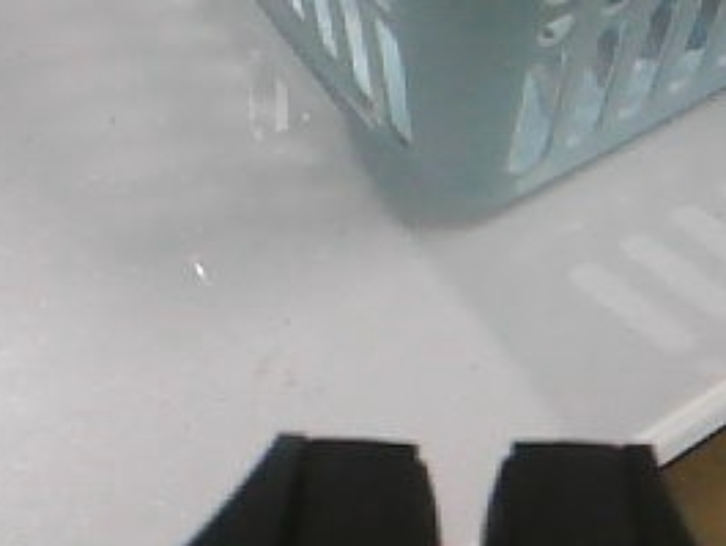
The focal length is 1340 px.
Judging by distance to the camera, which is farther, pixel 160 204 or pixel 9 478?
pixel 160 204

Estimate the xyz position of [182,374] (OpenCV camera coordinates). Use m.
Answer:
(-0.050, 0.028, 0.379)

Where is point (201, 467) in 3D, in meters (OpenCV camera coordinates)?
(-0.043, 0.052, 0.365)

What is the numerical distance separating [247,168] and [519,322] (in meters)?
0.098

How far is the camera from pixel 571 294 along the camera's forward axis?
387 millimetres

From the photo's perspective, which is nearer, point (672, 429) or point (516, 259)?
point (672, 429)

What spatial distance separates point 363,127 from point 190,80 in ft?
0.203

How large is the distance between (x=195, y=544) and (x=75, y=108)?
35.3 cm

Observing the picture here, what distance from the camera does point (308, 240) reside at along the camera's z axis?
0.401 m

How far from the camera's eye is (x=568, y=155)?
0.397 m

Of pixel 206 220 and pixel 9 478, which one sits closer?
pixel 9 478

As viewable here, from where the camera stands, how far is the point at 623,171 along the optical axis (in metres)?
0.410

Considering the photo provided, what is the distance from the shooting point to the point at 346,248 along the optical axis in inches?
15.71

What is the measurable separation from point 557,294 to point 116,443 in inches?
5.10

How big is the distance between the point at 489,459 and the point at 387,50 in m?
0.114

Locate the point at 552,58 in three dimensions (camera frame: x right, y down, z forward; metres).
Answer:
(0.048, -0.055, 0.338)

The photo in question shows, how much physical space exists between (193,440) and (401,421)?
56mm

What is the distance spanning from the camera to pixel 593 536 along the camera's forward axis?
95mm

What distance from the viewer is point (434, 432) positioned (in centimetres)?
36.7

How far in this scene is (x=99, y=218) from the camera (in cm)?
40.9

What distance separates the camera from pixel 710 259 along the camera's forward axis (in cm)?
39.1
